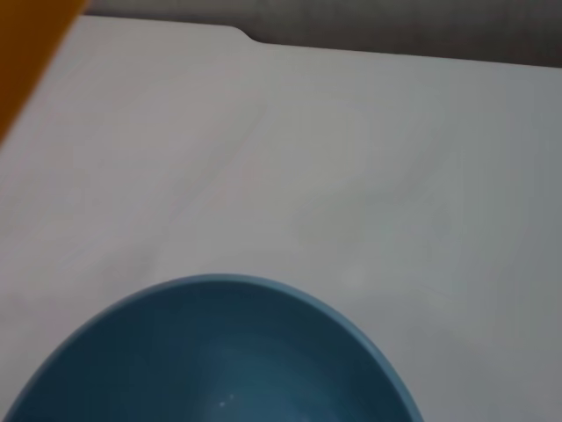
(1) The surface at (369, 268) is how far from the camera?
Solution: About 32.9 centimeters from the camera.
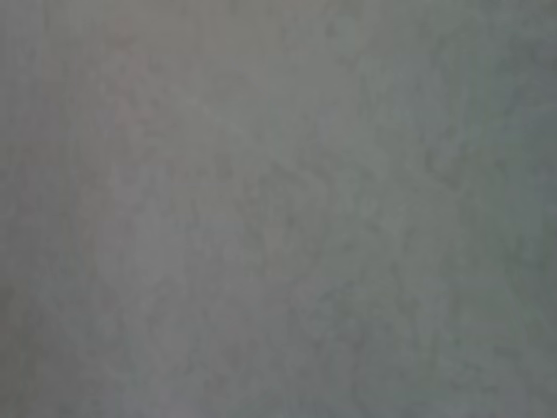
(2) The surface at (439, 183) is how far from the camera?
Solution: About 47.7 centimeters from the camera.
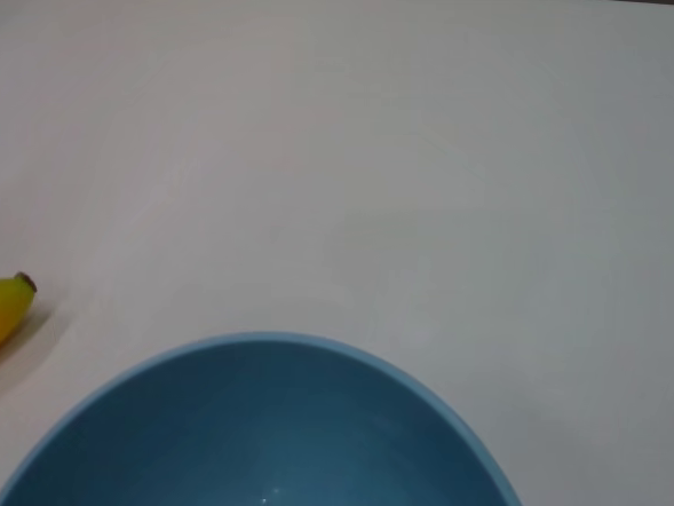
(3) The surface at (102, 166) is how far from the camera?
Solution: About 47.3 centimeters from the camera.
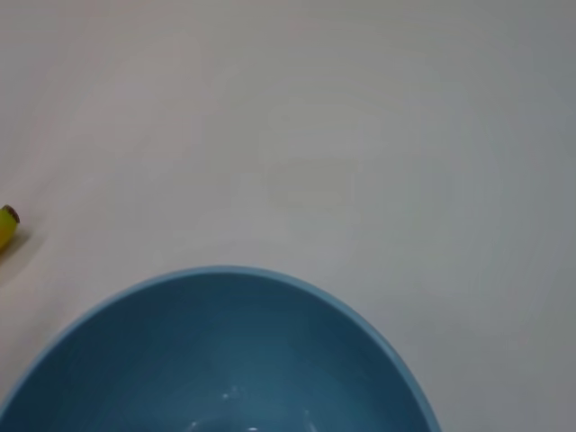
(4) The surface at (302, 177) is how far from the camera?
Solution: About 36.1 centimeters from the camera.
